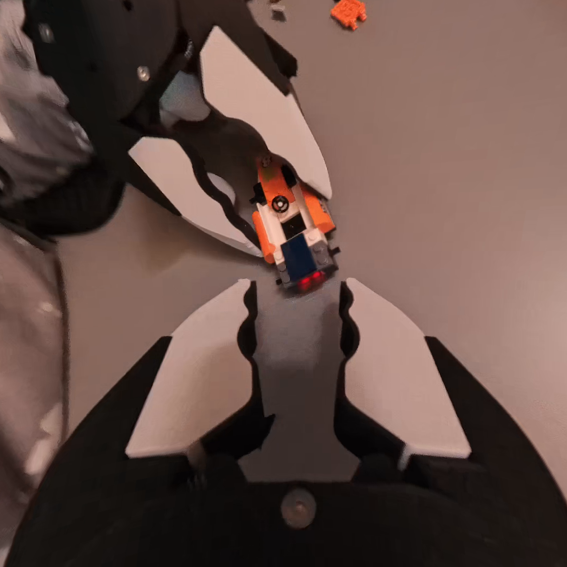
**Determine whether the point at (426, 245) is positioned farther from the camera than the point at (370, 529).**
yes

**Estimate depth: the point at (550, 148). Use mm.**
Maybe 146 mm.

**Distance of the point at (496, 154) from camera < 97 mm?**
no

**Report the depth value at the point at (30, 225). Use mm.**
About 363 mm.

